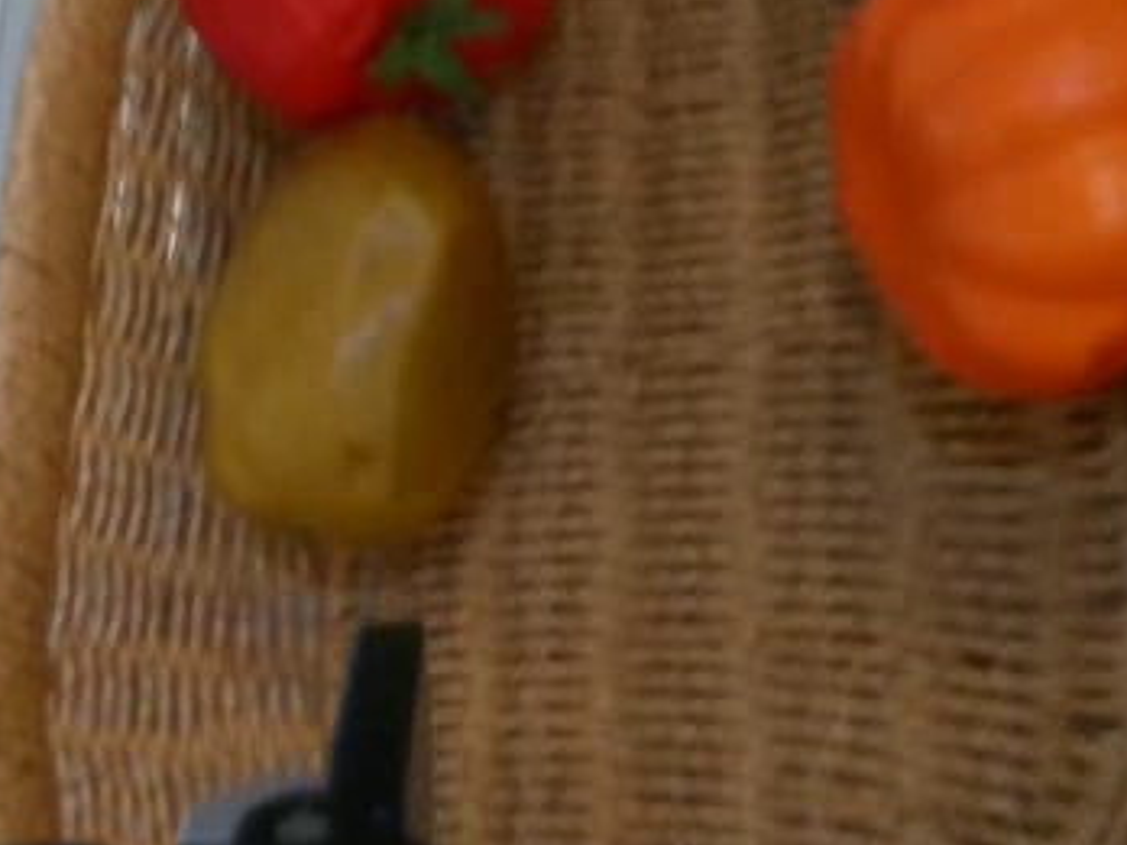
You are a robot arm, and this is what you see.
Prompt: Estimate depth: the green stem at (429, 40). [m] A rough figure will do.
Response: 0.42m

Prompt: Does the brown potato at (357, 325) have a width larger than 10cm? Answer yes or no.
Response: No

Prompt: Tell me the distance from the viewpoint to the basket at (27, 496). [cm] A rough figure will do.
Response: 40cm

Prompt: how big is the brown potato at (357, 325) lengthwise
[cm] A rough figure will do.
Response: 9cm

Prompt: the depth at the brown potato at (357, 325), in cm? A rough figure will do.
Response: 39cm

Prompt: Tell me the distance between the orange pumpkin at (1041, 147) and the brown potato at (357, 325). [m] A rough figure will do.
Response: 0.14m

